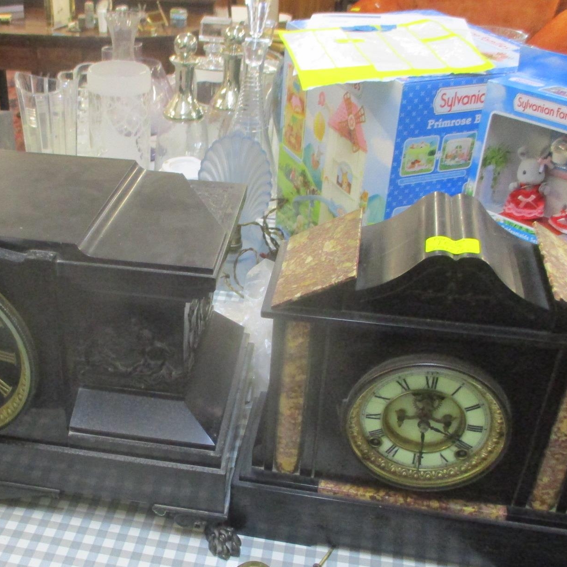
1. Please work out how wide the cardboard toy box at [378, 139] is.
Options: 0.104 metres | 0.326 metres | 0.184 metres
0.326 metres
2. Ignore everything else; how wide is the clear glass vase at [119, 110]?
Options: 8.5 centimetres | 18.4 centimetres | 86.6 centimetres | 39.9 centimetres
8.5 centimetres
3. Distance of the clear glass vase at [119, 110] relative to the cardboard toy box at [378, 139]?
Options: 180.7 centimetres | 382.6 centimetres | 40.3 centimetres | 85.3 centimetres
40.3 centimetres
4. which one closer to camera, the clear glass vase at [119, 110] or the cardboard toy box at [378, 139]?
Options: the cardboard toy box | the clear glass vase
the cardboard toy box
